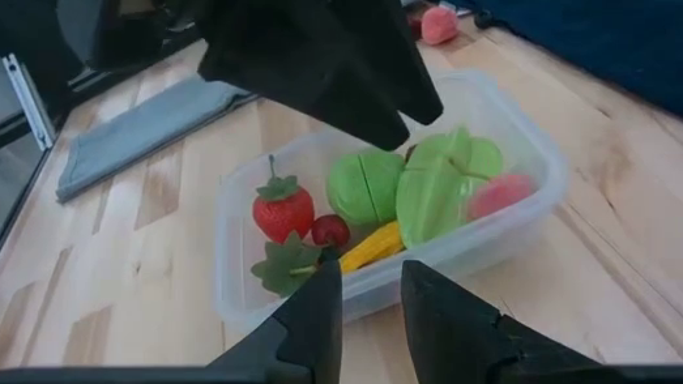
Is the gap between the camera and the strawberry near (282, 210) smaller than 400 mm? True or false?

True

From the strawberry near (282, 210), how far is the tub near (526, 214)?

Around 126 mm.

Is the tub near (526, 214) more distant from the camera than 370 mm? True or false?

False

What distance separates the spot at pixel (532, 204) from the spot at pixel (263, 246)?

Best guess: 146 mm.

